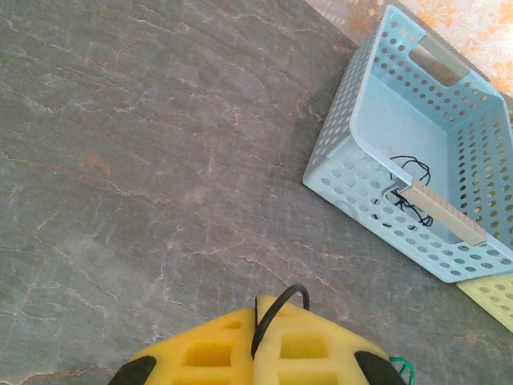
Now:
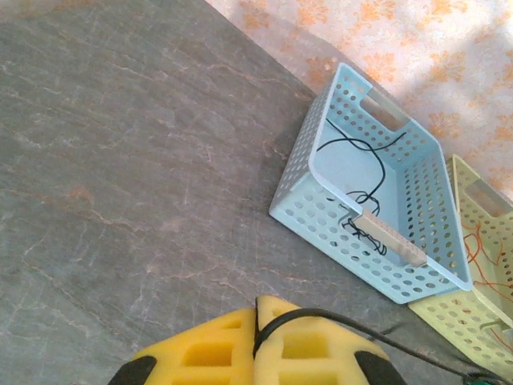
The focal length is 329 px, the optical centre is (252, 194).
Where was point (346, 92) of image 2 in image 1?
[393, 41]
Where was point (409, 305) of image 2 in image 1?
[458, 284]
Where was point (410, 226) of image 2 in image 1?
[463, 196]
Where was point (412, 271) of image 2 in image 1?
[466, 249]
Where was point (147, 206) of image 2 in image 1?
[167, 176]
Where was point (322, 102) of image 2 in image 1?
[365, 53]
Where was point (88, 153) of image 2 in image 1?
[103, 117]
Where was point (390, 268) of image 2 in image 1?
[440, 245]
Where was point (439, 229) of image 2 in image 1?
[499, 200]
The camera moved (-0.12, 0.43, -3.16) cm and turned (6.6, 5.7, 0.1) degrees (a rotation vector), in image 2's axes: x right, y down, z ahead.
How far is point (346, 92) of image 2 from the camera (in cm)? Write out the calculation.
Match in image 1: (393, 41)
Lens distortion: small
Without the rotation = (393, 41) rotated by (-6.6, -5.7, -0.1) degrees = (350, 89)
Shift in x = 350 - 346 = 4 px, too small to triangulate
Estimated depth ≈ 50.8 cm
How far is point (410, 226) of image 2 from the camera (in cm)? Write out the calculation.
Match in image 1: (463, 196)
Lens distortion: small
Without the rotation = (463, 196) rotated by (-6.6, -5.7, -0.1) degrees = (421, 233)
Shift in x = 421 - 410 = 11 px
Pixels from centre = 421 - 252 = 169 px
Depth = (focal length * move right - pixels from centre * move ahead) / shift = (329 * (-0.12) - 169 * (-3.16)) / 11 = (-39.48 - (-534.04)) / 11 = 494.56 / 11 = 45.0 cm
